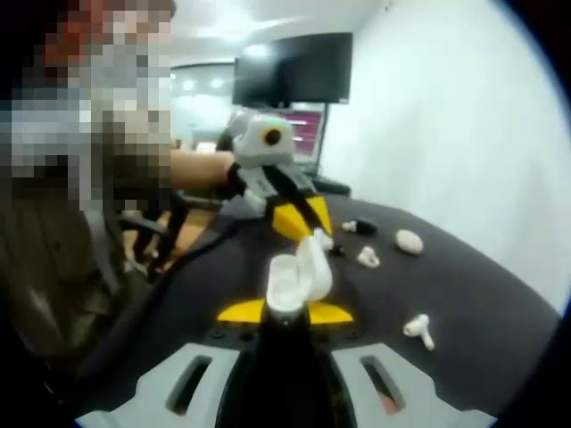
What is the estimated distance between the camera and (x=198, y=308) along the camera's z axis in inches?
4.38

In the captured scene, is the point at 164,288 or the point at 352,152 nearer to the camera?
the point at 164,288

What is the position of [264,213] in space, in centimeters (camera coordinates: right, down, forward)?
(-2.3, -0.2, 20.7)

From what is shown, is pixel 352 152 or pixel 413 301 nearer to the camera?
pixel 413 301

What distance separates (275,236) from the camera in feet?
0.856

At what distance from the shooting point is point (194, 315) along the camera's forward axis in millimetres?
103

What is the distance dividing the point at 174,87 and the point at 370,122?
271.9 cm

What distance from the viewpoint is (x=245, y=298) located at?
5.23 inches

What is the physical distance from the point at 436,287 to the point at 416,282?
0.032 m

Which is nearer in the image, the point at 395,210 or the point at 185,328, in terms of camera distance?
the point at 185,328

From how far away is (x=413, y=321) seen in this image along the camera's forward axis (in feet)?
0.345

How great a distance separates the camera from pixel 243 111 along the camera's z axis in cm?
22.5

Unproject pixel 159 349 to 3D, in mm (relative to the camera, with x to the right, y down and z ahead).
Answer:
(-70, 75, 68)

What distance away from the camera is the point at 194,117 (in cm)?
220.3

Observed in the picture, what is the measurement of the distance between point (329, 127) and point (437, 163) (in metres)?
1.752

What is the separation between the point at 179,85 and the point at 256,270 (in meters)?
3.116

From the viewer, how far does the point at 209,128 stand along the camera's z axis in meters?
2.293

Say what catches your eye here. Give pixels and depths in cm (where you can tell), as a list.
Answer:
- black table [482, 303]
- stemmed earphone [419, 329]: 9.5 cm
- open white charging case [293, 279]: 11.3 cm
